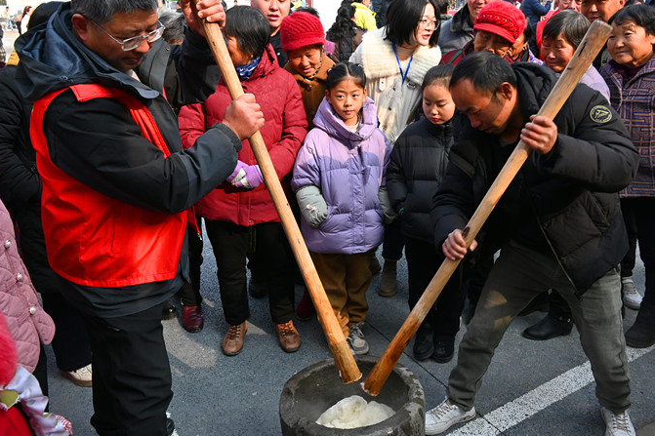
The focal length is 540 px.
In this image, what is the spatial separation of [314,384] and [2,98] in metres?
2.22

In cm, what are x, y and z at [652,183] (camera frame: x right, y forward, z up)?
(196, 322, 21)

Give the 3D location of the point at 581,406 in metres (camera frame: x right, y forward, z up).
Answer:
(1.38, 2.94, -1.02)

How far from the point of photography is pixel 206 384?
3.28m

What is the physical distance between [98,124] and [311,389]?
1384mm

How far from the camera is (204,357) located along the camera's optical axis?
3.56 m

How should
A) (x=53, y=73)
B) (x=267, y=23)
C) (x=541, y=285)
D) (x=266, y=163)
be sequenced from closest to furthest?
(x=53, y=73)
(x=266, y=163)
(x=541, y=285)
(x=267, y=23)

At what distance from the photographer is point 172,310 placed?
4052 mm

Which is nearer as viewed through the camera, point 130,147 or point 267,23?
point 130,147

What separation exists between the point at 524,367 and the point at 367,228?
50.3 inches

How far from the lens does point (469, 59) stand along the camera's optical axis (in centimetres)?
221

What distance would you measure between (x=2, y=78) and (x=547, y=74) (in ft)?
9.02

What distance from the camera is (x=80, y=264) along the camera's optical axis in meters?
1.99

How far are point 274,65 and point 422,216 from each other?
51.5 inches

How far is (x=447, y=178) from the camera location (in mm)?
2658

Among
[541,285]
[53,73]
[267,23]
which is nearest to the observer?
[53,73]

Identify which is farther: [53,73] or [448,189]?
[448,189]

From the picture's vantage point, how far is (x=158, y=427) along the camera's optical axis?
7.23 feet

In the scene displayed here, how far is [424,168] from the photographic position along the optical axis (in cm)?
327

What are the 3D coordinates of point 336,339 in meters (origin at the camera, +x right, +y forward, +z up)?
(0.04, 2.19, -0.49)

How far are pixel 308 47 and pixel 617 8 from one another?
2472 mm

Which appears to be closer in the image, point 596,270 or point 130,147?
point 130,147

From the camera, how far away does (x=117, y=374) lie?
210cm
